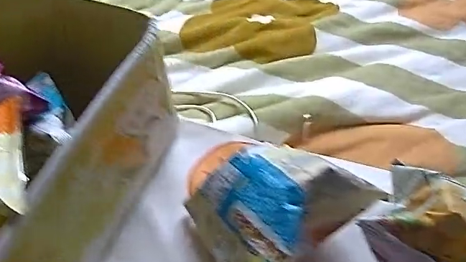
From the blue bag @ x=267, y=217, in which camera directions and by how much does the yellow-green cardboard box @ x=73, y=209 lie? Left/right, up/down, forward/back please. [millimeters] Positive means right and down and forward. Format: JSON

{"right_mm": -140, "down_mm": -5, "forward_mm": -23}

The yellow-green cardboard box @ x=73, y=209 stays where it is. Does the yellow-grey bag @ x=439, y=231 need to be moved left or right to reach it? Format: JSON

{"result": "left"}

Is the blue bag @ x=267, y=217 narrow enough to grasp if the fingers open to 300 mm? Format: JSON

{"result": true}

